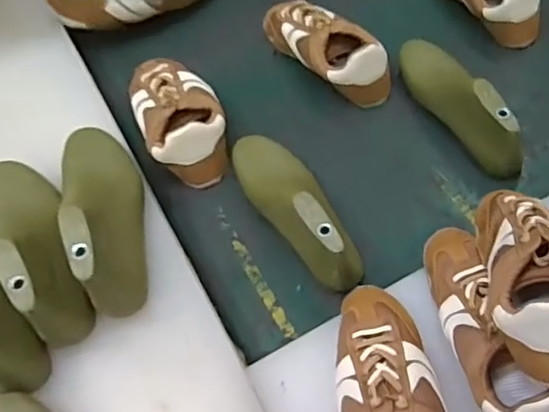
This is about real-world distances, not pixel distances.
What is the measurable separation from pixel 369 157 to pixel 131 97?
0.336 meters

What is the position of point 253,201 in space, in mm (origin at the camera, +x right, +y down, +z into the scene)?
(-21, -3, 710)

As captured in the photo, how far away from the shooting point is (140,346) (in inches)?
23.47

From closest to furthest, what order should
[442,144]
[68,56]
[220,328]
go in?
[220,328], [442,144], [68,56]

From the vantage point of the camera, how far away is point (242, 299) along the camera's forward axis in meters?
0.653

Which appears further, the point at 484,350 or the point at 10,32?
the point at 10,32

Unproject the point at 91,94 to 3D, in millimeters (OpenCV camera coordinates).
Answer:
(-242, -147, 883)

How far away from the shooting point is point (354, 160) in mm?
720

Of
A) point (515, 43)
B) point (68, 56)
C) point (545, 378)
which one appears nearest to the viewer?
point (545, 378)

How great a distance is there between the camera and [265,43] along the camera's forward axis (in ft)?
2.983

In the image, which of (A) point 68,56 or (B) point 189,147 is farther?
(A) point 68,56

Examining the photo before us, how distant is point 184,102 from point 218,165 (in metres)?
0.090

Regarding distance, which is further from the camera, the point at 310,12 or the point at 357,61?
the point at 310,12

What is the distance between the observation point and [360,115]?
76.0 cm

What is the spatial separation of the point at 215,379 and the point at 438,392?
225 mm

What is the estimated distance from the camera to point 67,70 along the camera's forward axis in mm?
903

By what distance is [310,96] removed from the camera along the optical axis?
811mm

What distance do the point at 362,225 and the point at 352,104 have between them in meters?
0.186

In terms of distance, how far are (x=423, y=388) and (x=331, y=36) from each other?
51.2 centimetres

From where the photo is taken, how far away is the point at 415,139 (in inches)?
28.10

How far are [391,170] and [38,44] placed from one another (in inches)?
21.55

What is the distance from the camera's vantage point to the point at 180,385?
562 mm

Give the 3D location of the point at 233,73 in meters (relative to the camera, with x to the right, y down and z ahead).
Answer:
(-0.050, -0.187, 0.878)
